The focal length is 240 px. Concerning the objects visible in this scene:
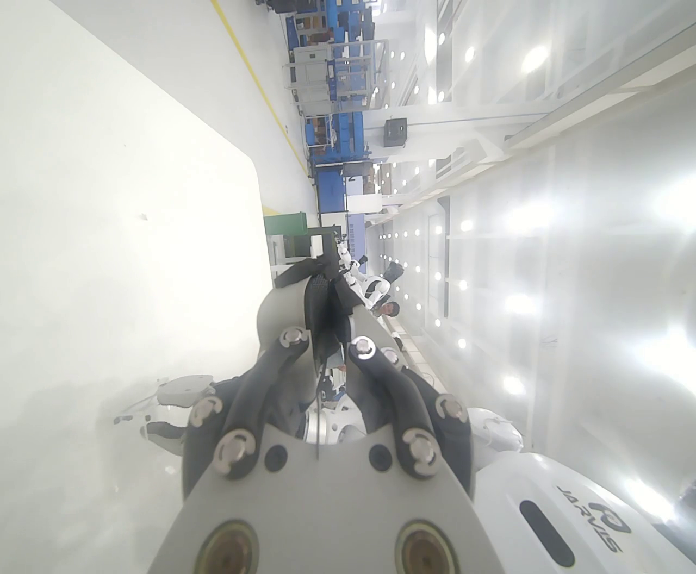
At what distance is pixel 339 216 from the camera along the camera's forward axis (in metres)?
6.164

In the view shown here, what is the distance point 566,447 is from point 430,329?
10.199 feet

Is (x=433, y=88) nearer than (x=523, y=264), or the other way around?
(x=523, y=264)

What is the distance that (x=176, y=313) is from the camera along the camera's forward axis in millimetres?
348

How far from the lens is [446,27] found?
4.416 meters

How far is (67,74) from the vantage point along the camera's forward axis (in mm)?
224

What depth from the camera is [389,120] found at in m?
4.416

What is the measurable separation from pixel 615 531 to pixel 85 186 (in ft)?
2.292

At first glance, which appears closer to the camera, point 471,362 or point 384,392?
point 384,392

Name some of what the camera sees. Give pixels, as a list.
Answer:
- black zip tie (318, 413)

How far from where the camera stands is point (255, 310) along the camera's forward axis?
64.3 cm

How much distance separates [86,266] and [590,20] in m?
5.323

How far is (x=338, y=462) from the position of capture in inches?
2.36

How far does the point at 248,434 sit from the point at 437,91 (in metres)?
6.498

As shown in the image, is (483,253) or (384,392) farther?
(483,253)

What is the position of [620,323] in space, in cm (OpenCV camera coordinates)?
(349.9, 46.8, 297.1)

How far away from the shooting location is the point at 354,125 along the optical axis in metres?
4.779

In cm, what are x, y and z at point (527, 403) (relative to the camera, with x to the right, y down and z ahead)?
(324.7, 199.5, 409.9)
